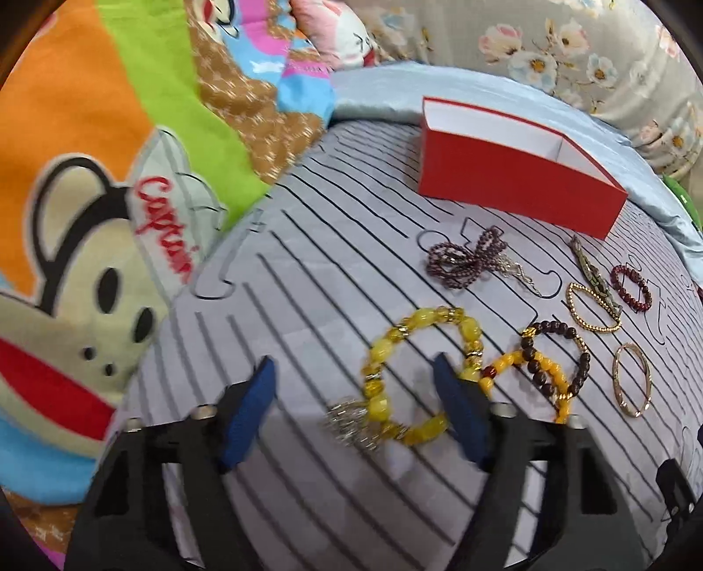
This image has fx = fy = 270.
Q: Can you tell me whether the spot at pixel (321, 341) or the spot at pixel (541, 91) is closer to the camera? Tell me briefly.
A: The closer one is the spot at pixel (321, 341).
Q: How far is the spot at pixel (418, 426) from me, looking through this camera? Tell me briefly.
A: I'd estimate 11.4 centimeters.
Q: Length of the straight line joining the spot at pixel (156, 336) and the spot at pixel (418, 426)? Tell me briefly.
A: Around 16.9 centimeters.
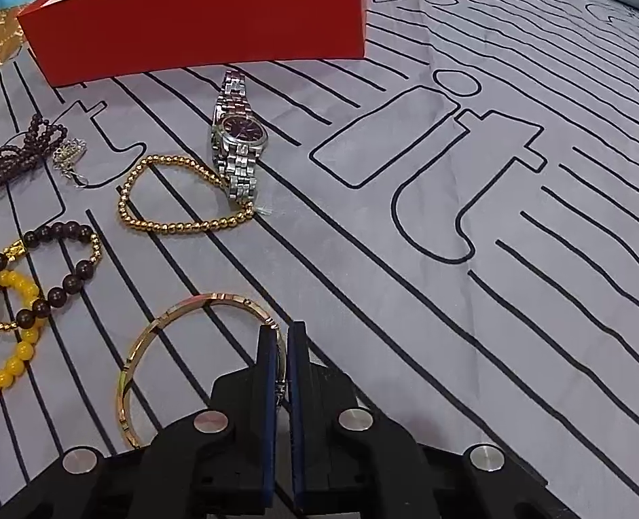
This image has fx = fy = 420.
Q: Can you tell me whether the spot at pixel (134, 24) or the spot at pixel (575, 367) is closer to the camera? Tell me briefly.
A: The closer one is the spot at pixel (575, 367).
Q: How far is the spot at pixel (186, 506) from me, looking through this camera? Tell me briefly.
A: I'd estimate 5.6 centimeters.
Q: Length of the straight line joining the spot at pixel (284, 60) and the spot at pixel (501, 376)? Tell me briefly.
A: Around 19.7 centimeters.
